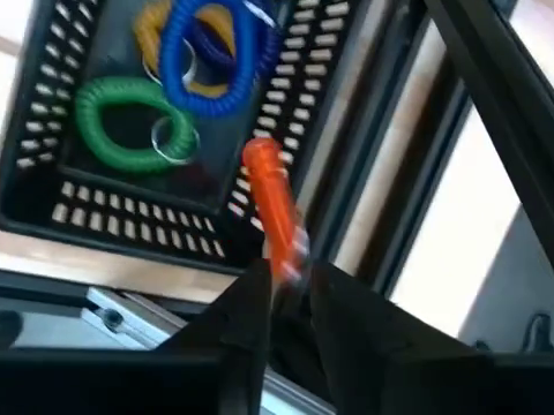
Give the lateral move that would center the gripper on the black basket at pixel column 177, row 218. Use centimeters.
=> 4.9 cm to the left
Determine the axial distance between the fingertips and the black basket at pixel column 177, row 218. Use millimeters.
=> 76 mm
